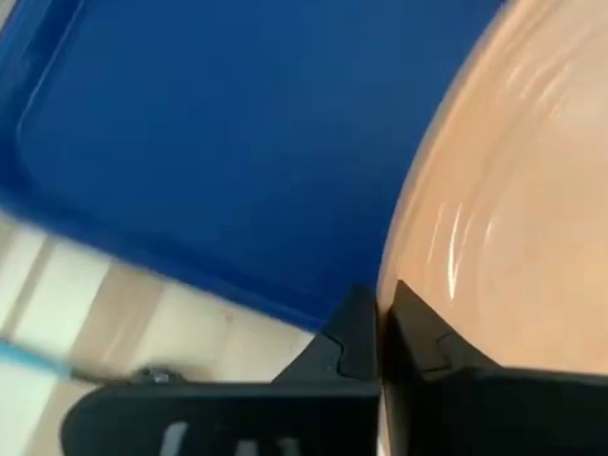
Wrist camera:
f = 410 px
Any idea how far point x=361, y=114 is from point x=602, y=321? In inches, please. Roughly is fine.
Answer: Estimated: 9 in.
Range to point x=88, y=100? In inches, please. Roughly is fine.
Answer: Around 12 in.
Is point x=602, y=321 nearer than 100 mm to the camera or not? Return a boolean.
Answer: False
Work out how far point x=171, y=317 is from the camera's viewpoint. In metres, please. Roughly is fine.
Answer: Its depth is about 0.28 m.
